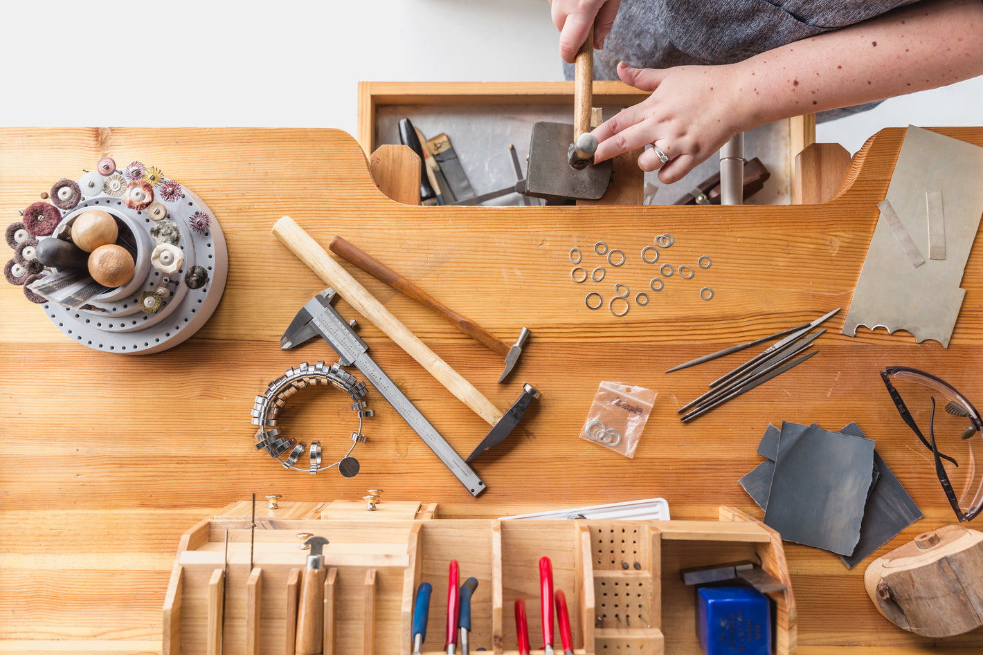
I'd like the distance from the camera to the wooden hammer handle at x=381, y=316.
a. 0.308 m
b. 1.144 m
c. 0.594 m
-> c.
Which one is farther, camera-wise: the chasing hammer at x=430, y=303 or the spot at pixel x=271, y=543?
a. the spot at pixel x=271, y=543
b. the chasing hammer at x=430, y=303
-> b.
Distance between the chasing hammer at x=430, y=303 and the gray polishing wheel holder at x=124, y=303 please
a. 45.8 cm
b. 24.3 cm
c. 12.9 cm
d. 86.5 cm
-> b.
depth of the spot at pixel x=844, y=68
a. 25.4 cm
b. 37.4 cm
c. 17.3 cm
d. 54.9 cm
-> d.
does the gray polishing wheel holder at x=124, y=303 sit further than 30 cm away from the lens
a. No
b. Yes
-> b.
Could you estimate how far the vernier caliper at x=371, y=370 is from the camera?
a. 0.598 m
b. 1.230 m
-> a.
